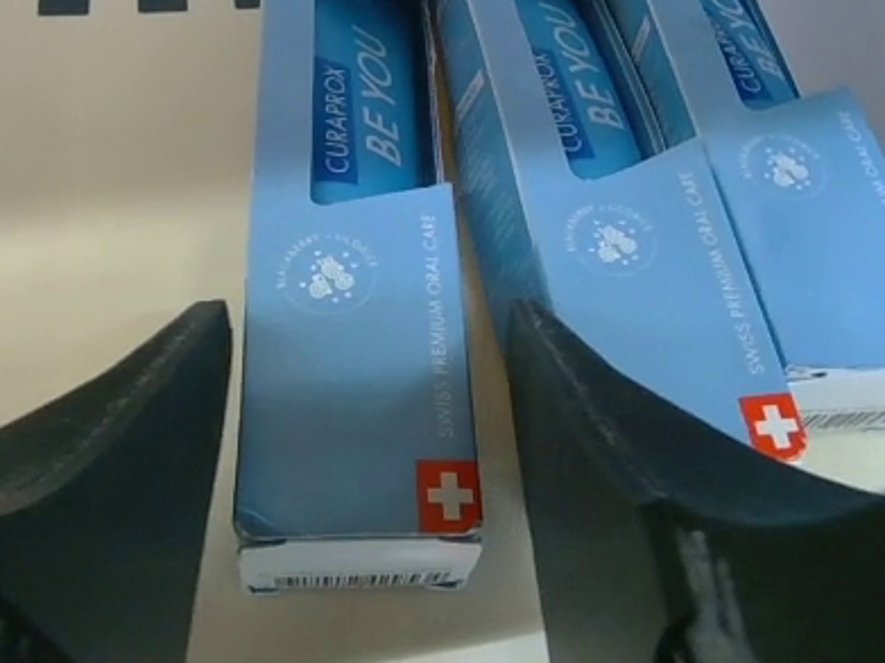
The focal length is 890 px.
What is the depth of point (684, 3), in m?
0.190
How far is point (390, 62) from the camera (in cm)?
17.8
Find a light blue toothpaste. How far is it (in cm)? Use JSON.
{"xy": [585, 105], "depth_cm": 17.7}
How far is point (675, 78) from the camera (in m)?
0.179
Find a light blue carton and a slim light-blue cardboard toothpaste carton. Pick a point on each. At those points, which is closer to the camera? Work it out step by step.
Light blue carton: pixel (877, 338), depth ≈ 14.9 cm
Slim light-blue cardboard toothpaste carton: pixel (358, 489), depth ≈ 12.6 cm
Comparison: 12.6 < 14.9
Closer to the camera: slim light-blue cardboard toothpaste carton
